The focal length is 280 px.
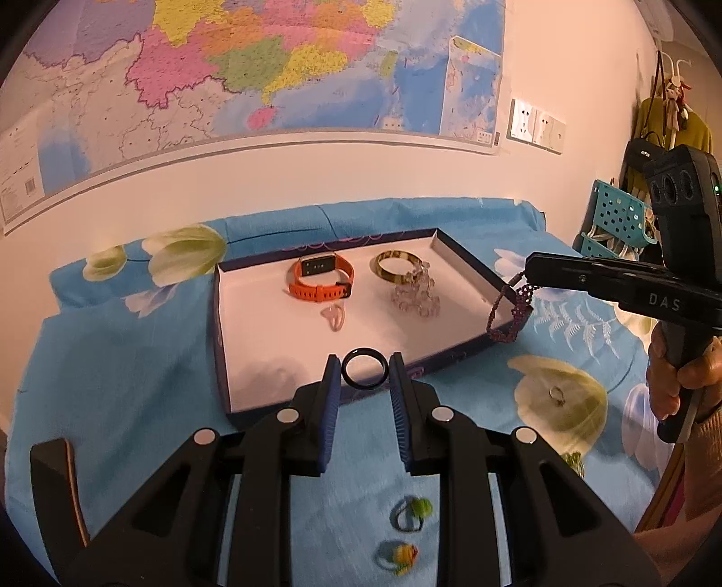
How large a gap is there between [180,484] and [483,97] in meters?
0.577

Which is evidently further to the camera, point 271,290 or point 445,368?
point 271,290

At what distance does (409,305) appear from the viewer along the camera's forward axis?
0.289m

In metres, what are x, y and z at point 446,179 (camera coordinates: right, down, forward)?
(0.149, -0.200, 0.453)

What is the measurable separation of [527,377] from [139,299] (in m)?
0.441

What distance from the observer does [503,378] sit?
222 millimetres

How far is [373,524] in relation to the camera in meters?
0.126

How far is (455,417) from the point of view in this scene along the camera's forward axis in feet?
0.247

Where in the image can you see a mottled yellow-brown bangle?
(397, 267)

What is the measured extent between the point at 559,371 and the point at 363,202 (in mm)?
350

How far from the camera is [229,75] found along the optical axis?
0.754 feet

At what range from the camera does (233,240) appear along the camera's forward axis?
0.342 m

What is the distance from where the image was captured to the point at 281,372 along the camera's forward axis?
0.699ft

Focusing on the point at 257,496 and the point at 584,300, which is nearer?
the point at 257,496

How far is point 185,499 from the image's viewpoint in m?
0.041

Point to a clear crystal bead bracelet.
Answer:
(414, 295)

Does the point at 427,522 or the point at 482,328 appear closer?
the point at 427,522

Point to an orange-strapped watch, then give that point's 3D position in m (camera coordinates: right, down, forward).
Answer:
[321,278], at (-0.047, -0.015, 0.315)

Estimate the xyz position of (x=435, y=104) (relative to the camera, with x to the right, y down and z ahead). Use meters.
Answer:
(0.114, -0.296, 0.357)

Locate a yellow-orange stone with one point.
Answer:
[400,552]

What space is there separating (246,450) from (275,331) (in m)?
0.192

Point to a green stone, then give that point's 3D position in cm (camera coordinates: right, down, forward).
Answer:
(417, 509), at (3.3, 13.4, 13.0)

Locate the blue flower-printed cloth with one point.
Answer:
(112, 361)
